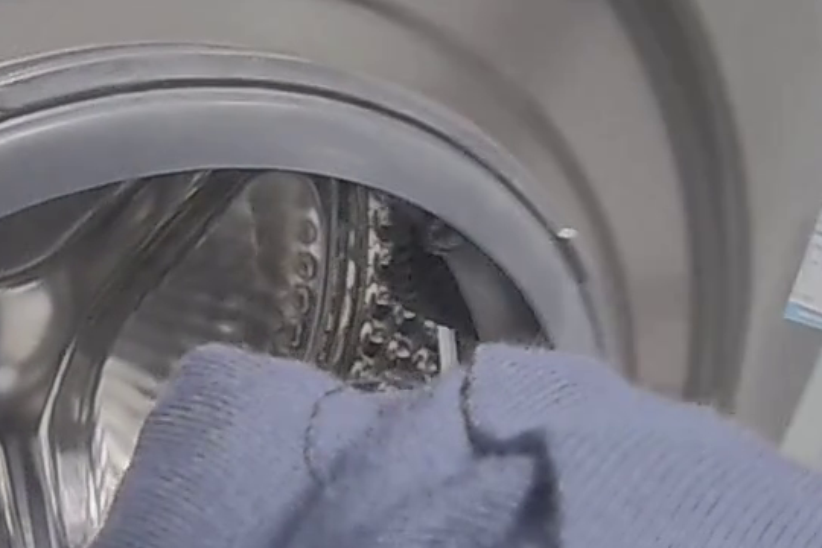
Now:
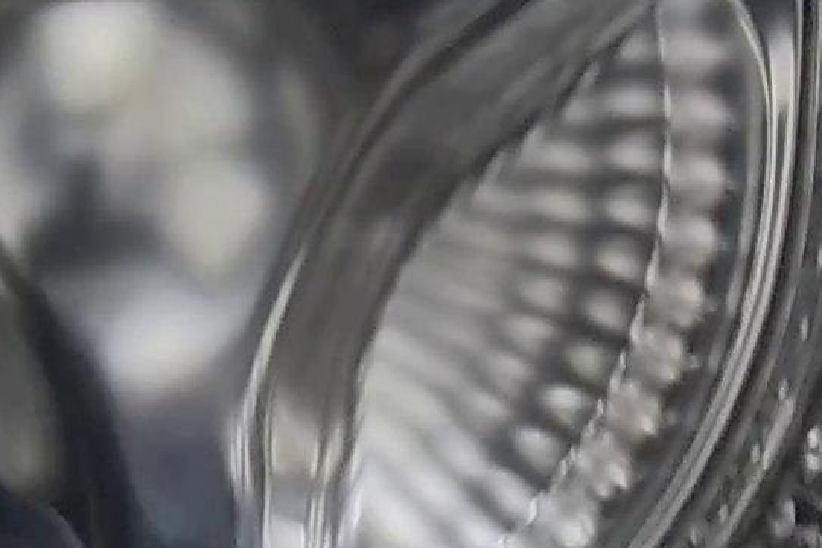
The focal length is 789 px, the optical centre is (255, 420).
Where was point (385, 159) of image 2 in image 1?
[98, 314]
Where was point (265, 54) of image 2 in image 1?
[44, 287]
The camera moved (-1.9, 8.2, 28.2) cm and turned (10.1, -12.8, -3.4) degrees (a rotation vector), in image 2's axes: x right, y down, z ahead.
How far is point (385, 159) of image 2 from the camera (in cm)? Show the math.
In image 1: (98, 314)
Lens distortion: too large to triangulate
Depth ≈ 18.8 cm
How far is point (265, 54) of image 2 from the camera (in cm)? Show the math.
In image 1: (44, 287)
Lens distortion: too large to triangulate
Depth ≈ 16.8 cm
